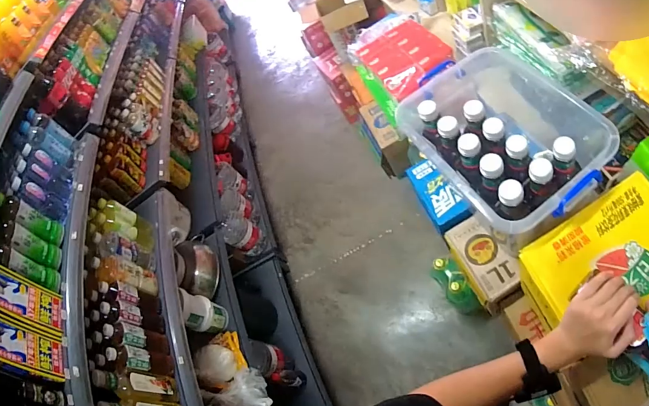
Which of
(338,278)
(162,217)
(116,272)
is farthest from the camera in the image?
(338,278)

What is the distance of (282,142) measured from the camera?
7.100ft

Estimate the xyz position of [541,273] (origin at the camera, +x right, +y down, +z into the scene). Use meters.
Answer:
(0.321, 0.117, 0.489)

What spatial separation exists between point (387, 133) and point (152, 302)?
87.6 centimetres

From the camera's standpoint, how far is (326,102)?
2.160m

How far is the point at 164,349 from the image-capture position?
0.849 meters

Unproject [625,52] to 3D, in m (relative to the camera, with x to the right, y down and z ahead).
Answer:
(0.509, -0.251, 0.442)

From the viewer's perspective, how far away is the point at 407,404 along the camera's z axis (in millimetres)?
430

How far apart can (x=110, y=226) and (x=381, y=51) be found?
97.9 centimetres

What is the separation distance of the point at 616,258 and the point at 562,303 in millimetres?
111

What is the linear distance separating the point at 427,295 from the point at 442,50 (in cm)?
98.3

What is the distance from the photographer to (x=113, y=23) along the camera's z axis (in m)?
1.317

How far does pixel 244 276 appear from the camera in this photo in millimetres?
1690

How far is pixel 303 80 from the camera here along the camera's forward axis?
2.341m

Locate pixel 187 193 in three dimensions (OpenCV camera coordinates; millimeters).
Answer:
(-617, -27, 1590)

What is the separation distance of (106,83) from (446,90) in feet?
3.617

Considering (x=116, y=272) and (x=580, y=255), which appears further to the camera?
(x=116, y=272)

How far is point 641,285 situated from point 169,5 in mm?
2504

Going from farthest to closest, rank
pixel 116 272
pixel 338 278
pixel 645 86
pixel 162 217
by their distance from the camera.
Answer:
pixel 338 278, pixel 162 217, pixel 116 272, pixel 645 86

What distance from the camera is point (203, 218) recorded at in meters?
1.484

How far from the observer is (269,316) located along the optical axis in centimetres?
157.1

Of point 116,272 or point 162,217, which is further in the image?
point 162,217
